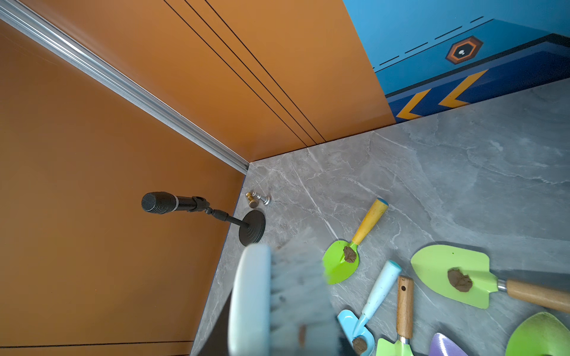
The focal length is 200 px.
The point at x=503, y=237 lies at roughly 295 mm from the camera.
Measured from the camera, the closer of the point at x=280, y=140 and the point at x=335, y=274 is the point at x=335, y=274.
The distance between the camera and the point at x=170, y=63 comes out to 520 mm.
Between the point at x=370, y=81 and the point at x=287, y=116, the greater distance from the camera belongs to the point at x=287, y=116.
